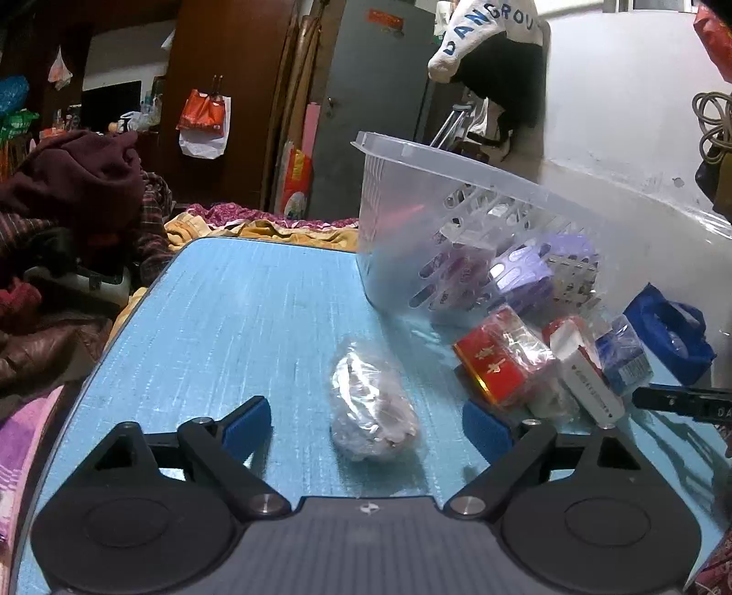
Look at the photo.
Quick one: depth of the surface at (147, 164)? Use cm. 181.3 cm.
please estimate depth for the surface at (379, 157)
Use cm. 19.6 cm.
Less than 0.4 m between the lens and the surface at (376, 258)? Yep.
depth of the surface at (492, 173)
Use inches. 7.4 in.
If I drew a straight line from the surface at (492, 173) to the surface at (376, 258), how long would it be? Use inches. 4.2 in.
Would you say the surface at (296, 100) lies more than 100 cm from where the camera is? Yep.
